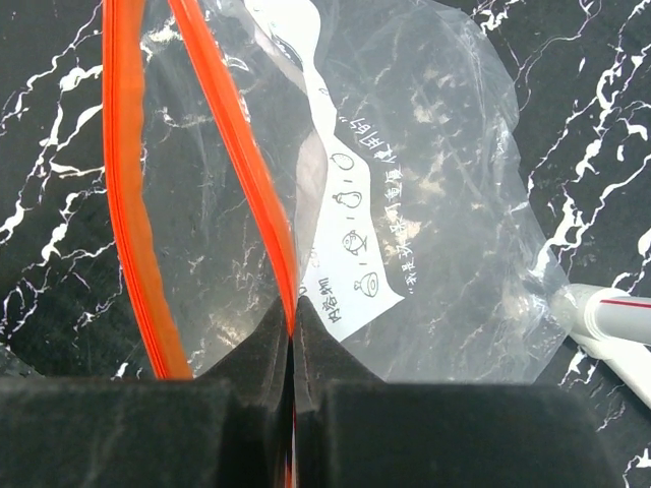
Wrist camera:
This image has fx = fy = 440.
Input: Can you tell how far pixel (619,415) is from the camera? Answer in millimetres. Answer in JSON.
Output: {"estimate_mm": 326}
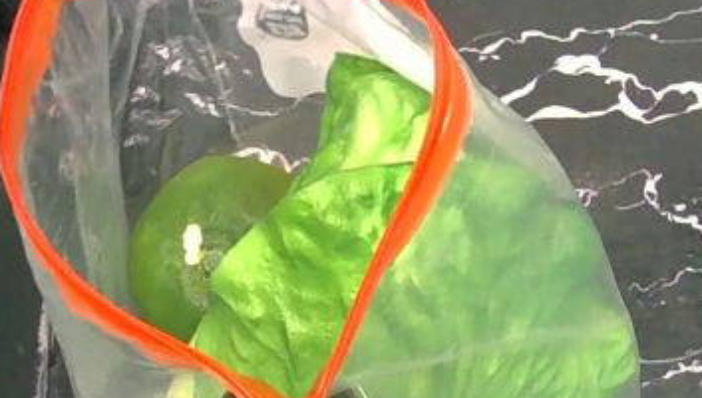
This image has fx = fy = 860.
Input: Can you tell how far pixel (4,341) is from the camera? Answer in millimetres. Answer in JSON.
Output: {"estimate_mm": 431}
